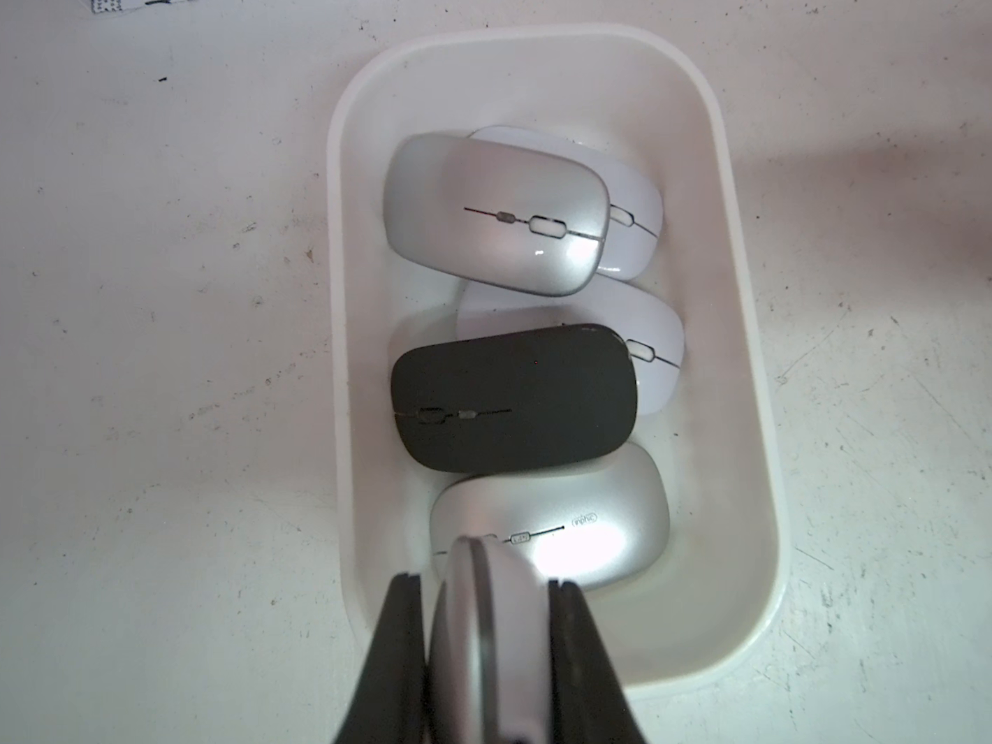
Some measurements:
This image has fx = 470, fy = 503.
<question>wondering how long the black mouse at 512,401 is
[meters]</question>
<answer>I'd say 0.11 m.</answer>
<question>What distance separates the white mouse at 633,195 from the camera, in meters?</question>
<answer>About 0.23 m.</answer>
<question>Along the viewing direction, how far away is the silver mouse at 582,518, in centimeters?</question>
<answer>Around 21 cm.</answer>
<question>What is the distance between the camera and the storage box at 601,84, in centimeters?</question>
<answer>Maybe 22 cm.</answer>
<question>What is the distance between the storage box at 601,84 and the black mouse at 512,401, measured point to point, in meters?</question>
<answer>Around 0.14 m.</answer>
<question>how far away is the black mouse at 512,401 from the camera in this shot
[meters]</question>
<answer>Looks like 0.20 m.</answer>
